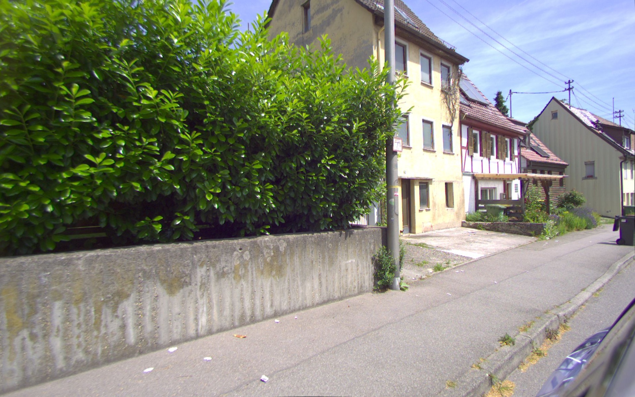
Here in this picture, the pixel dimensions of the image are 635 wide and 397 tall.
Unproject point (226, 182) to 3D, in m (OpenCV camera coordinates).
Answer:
(-0.87, -0.11, 3.30)

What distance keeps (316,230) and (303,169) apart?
0.83 metres

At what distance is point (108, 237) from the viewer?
10.5 feet

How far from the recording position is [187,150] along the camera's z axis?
119 inches

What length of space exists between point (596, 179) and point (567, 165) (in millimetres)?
2667

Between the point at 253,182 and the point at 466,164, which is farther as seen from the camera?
the point at 466,164

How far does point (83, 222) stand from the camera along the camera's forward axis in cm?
335

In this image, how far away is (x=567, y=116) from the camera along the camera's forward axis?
996 inches

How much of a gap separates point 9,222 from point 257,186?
76.2 inches

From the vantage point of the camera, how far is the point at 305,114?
3.70 m

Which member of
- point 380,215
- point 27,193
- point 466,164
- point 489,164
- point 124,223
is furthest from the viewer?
point 489,164

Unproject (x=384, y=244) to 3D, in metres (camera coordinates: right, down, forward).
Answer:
(1.92, 1.30, 8.83)

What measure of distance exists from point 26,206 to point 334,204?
3.12 meters

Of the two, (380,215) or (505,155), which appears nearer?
(380,215)

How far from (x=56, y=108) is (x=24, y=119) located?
0.42 metres

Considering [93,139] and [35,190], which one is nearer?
[35,190]

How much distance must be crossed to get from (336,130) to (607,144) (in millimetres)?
28565

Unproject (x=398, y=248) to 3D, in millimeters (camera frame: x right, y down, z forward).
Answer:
(2141, 1295, 8280)

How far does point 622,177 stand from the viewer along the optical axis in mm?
22849

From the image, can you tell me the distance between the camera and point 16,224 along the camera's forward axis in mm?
2422

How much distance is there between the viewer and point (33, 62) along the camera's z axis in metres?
2.24

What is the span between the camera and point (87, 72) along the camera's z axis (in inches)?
93.9

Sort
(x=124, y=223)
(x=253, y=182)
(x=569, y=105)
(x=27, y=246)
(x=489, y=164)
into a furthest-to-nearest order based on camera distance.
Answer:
(x=569, y=105)
(x=489, y=164)
(x=253, y=182)
(x=124, y=223)
(x=27, y=246)
